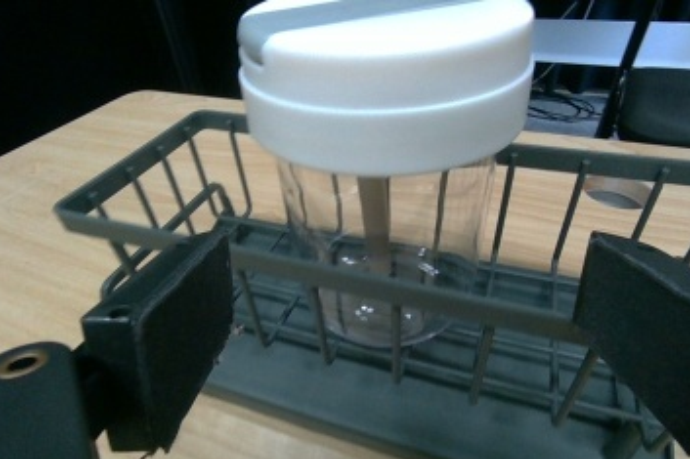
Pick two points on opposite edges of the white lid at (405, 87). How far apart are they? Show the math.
Real size ~ 7.3 cm
Endpoints: (243, 87), (528, 87)
Size in the image = 528 - 243 = 285 px
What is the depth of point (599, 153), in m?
0.165
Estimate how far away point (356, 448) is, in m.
0.183
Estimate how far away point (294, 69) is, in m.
0.095
